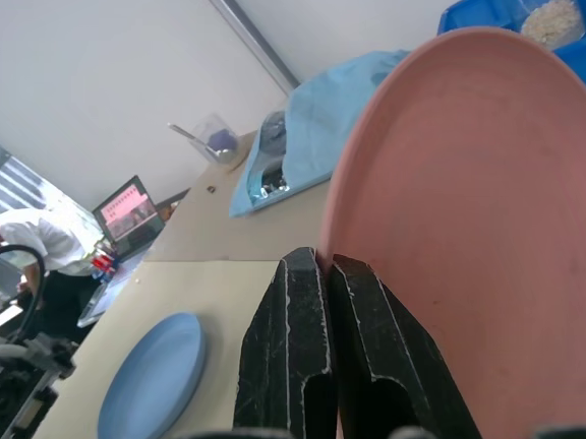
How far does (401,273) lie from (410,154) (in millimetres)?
38

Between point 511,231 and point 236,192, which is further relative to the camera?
point 236,192

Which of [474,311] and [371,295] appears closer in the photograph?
[371,295]

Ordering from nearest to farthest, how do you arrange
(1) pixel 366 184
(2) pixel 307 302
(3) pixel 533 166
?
(2) pixel 307 302 < (1) pixel 366 184 < (3) pixel 533 166

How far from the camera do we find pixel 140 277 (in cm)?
81.1

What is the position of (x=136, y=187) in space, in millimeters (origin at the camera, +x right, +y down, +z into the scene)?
(-509, -104, 1304)

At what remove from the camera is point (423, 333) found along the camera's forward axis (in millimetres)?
66

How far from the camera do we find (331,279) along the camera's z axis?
8.5cm

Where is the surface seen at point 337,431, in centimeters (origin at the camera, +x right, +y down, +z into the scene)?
(0.7, 3.5, 6.6)

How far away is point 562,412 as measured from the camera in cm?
13.2

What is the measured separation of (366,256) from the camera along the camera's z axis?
11.4 centimetres

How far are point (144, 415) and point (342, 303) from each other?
1.653ft

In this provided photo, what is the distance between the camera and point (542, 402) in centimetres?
13.3

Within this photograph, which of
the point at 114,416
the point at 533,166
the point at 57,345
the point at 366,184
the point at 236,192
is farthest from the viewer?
the point at 236,192

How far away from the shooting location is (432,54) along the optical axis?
12.3 cm

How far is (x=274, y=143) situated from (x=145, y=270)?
1.247ft

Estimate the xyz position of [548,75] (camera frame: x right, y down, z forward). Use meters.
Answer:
(0.095, -0.053, 0.148)

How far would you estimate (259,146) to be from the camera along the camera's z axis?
713mm

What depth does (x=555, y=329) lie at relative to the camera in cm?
14.5

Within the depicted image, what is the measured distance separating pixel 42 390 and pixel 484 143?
0.317 meters

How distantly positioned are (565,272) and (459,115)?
2.93 inches

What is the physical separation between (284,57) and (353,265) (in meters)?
1.008
